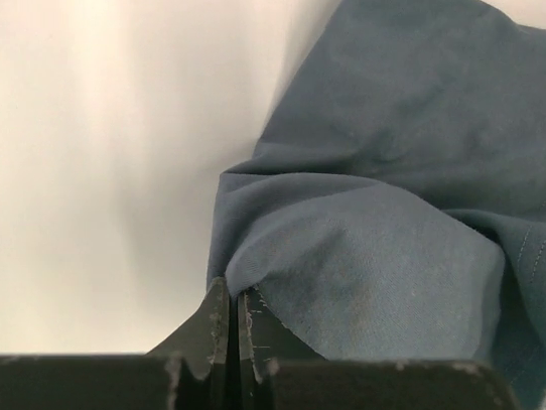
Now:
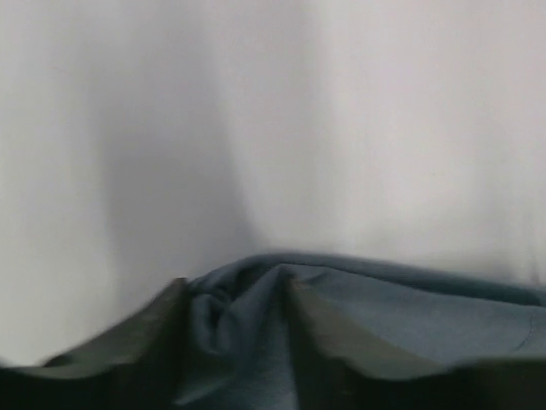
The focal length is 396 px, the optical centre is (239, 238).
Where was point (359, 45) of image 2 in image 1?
out of view
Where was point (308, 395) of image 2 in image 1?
on the gripper
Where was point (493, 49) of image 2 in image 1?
out of view
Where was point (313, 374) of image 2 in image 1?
on the gripper
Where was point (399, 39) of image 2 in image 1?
out of view
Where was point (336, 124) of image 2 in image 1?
out of view
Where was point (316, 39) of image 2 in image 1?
out of view
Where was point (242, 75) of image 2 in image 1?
out of view
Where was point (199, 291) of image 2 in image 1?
moved
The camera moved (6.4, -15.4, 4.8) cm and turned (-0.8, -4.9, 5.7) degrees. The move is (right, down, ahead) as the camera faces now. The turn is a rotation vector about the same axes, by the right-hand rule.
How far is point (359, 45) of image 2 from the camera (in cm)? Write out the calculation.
Same point in image 1: out of view, so can't triangulate
Depth ≈ 14.5 cm
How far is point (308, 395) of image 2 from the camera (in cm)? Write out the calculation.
Same point in image 1: it moves with the camera, so can't triangulate
Depth ≈ 10.6 cm
